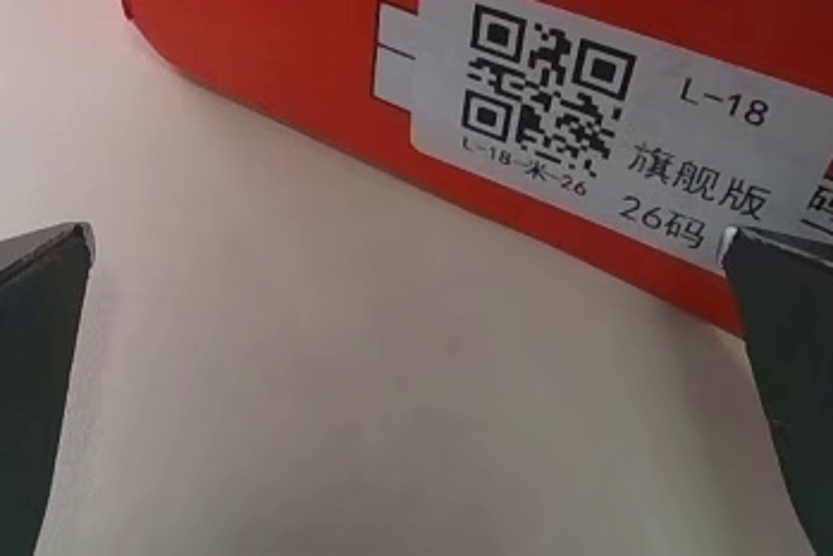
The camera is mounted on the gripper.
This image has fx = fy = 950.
| the white QR label at (619, 115) actual length | 4.9 centimeters |
| distance camera to the white QR label at (619, 115) | 10.8 centimeters |
